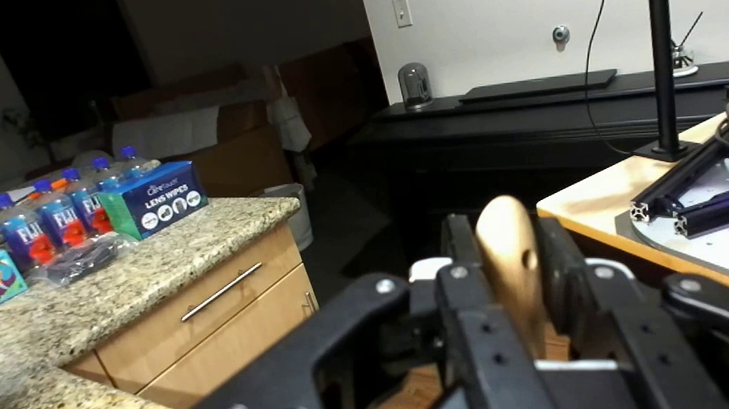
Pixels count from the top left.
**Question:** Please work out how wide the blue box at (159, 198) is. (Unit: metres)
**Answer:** That'd be about 0.123 m.

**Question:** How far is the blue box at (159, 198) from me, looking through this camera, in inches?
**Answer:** 45.3 in from the camera.

